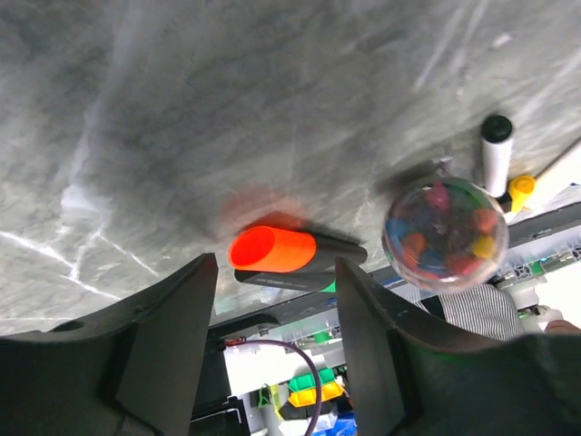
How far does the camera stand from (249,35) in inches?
2.66

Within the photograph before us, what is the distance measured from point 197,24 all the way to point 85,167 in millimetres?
49

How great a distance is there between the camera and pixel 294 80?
0.267ft

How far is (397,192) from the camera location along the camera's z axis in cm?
16.4

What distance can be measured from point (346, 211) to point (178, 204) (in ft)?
0.26

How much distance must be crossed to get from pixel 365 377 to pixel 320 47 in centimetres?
7.8

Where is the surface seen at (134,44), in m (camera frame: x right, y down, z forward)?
(-0.028, -0.031, 0.063)

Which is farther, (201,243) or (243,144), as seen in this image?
(201,243)

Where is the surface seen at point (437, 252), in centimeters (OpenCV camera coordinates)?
(5.6, 1.2, 13.3)

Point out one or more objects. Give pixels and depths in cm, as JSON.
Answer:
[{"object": "orange-capped marker", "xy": [272, 250], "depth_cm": 14.2}]

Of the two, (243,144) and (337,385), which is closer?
(243,144)

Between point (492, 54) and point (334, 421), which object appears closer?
point (492, 54)

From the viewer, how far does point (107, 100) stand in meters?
0.07

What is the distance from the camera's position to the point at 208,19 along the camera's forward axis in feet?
0.20

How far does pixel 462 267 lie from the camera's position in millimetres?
131

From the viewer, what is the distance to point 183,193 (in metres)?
0.11

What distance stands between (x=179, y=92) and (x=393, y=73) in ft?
0.17

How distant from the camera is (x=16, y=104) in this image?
6.7 cm
